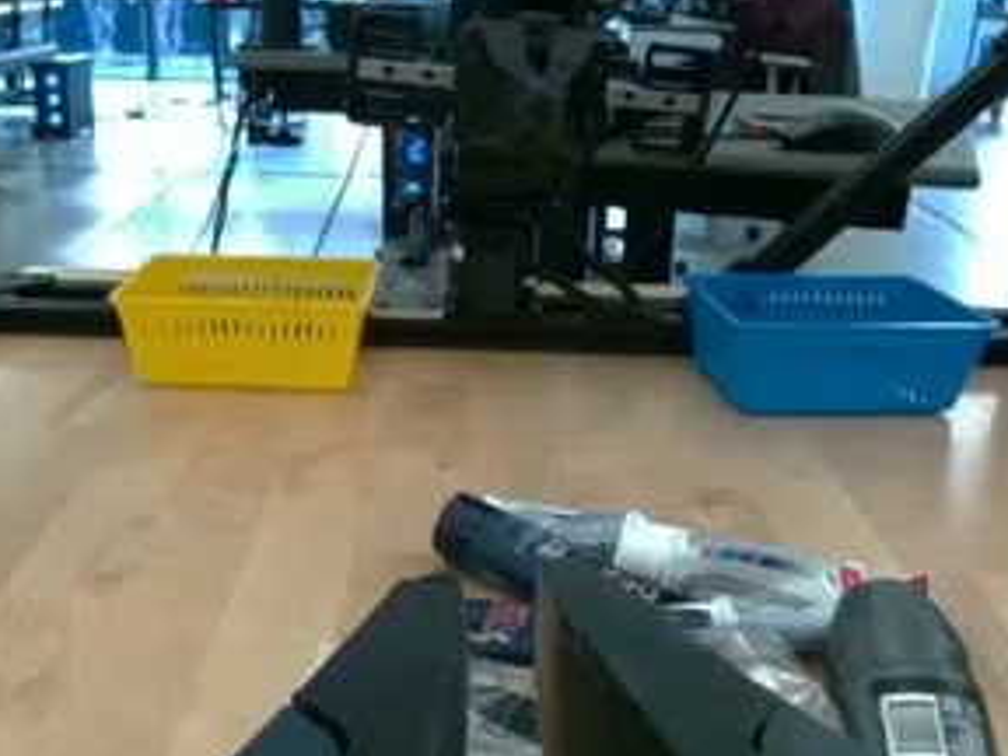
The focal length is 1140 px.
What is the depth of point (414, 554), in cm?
49.2
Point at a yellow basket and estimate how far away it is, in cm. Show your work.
Pixel: (239, 320)
Edge pixels: (124, 322), (362, 322)
Size in pixels = 362 - 124 = 238 px
Physical size ≈ 14.1 cm
Depth = focal length · physical size / size in pixels = 1140 · 14.1 / 238 = 67.5 cm
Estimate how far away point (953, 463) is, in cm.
58.2
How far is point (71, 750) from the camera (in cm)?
36.9
